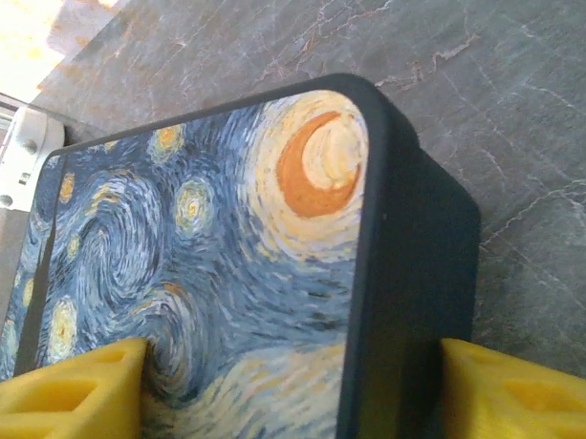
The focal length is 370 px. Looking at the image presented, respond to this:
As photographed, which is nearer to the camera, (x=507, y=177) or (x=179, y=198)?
(x=179, y=198)

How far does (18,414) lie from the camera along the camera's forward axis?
0.062m

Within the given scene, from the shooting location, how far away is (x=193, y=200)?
0.091 meters

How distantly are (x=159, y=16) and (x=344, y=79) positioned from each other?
11.81 inches

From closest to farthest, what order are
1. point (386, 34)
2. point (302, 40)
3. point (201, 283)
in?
point (201, 283), point (386, 34), point (302, 40)

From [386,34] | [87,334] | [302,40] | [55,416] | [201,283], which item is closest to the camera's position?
[55,416]

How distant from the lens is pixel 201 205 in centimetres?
8.9

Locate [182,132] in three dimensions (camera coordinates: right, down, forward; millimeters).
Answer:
(-30, -23, 100)

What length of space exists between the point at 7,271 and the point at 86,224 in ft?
1.314

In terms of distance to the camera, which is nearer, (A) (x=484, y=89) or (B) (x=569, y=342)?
(B) (x=569, y=342)

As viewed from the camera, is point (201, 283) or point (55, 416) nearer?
point (55, 416)

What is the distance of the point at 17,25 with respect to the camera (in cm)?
42.7

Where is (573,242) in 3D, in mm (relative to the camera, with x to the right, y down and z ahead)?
(78, 7, 102)

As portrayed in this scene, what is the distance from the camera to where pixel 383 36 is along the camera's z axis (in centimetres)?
15.7

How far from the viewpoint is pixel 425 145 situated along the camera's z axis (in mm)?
136

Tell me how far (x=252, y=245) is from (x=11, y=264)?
466 mm

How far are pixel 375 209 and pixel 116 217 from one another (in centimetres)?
8.5

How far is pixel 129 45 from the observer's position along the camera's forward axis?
1.098 feet

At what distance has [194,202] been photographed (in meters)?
0.091

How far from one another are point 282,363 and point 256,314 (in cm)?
1.1

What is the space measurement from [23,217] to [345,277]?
1.600ft

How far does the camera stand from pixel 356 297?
6.0cm

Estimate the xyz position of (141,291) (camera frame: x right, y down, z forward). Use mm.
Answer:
(-39, 19, 98)
